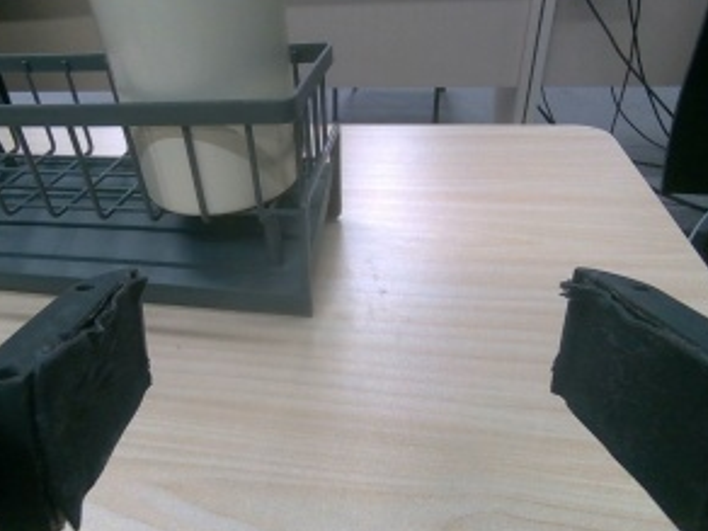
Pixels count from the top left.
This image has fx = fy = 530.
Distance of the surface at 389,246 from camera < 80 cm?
yep

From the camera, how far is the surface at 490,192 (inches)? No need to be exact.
approximately 14 in

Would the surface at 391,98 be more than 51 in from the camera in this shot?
yep

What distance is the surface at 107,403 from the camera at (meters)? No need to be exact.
approximately 0.08 m

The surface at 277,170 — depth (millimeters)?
approximately 239 mm

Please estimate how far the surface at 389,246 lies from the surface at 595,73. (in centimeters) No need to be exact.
approximately 143 cm

